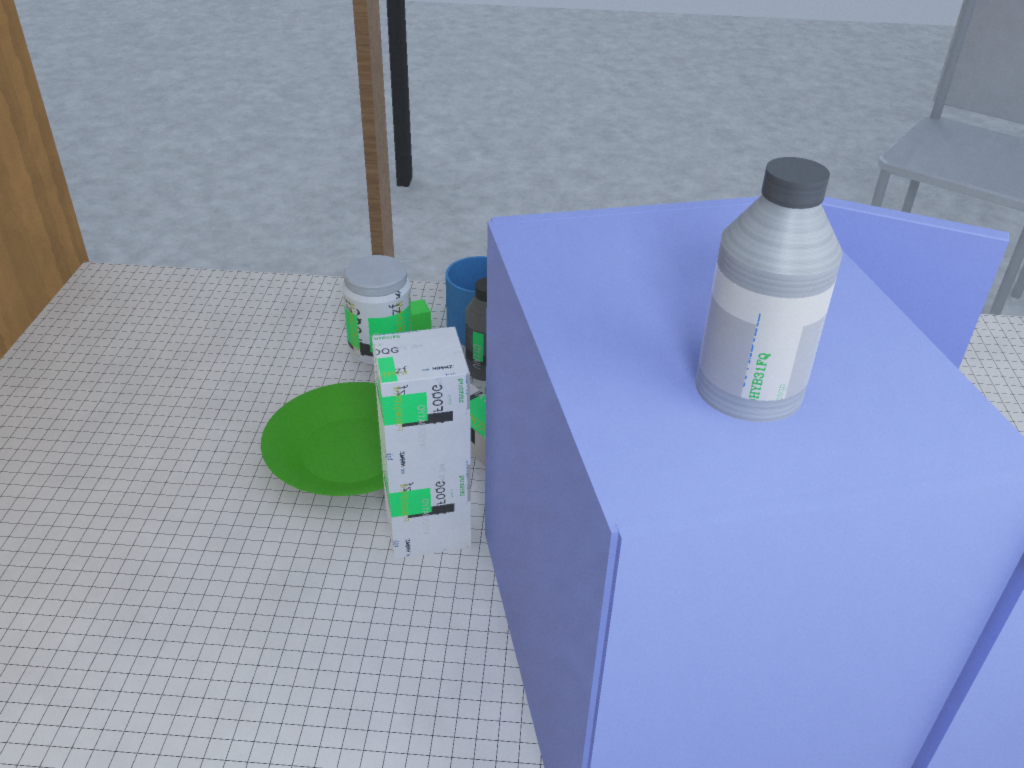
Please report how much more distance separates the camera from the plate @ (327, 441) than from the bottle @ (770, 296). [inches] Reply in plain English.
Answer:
The additional distance from the camera to the plate @ (327, 441), beyond the bottle @ (770, 296), is 20.3in.
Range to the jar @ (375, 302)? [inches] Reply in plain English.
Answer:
The camera sees the jar @ (375, 302) at a depth of 40.5in.
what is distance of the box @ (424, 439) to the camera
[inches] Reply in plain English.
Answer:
From the lens, the box @ (424, 439) is about 30.6in away.
